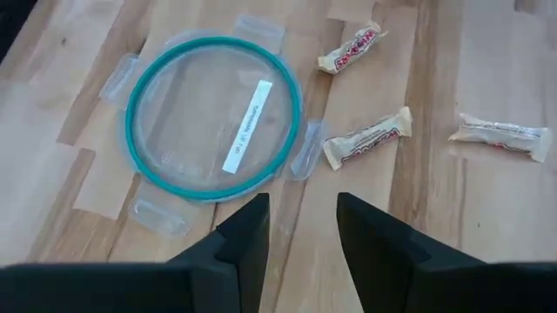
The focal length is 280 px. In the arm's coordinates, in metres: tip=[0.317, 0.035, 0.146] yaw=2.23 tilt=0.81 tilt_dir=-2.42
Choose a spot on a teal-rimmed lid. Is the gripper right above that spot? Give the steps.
Teal-rimmed lid: at (211, 123)
Where the gripper would land: (304, 255)
Offset right in the image ≈ -0.087 m
Offset up in the image ≈ 0.122 m
Image right, in the arm's axes = (cos(yaw), sin(yaw)) = (cos(2.23), sin(2.23)) = (-0.612, 0.790)
Image up, in the arm's axes = (-sin(yaw), cos(yaw)) = (-0.790, -0.612)
Move = offset right · image right + offset up · image up = -0.087 · (-0.612, 0.790) + 0.122 · (-0.790, -0.612) = (-0.043, -0.143) m
Target = tip + move = (0.317, 0.035) + (-0.043, -0.143) = (0.274, -0.108) m
Length of the move = √((-0.043)² + (-0.143)²) = 0.149 m
Lined up (within 0.02 m)? 0.149 ≥ 0.02, so no
